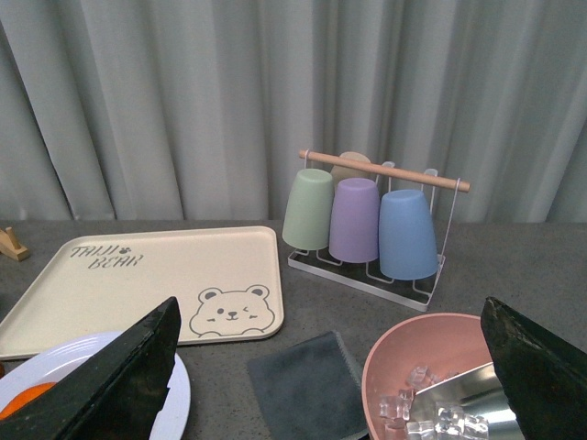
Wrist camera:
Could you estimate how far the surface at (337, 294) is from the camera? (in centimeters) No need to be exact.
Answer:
about 55 cm
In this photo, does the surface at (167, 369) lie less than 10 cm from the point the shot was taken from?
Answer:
yes
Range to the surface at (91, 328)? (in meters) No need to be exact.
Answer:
about 0.50 m
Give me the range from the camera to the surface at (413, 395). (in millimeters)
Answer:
about 342 mm
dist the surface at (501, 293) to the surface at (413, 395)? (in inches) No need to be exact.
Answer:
about 11 in
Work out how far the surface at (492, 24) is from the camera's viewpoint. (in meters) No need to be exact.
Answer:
about 0.59 m
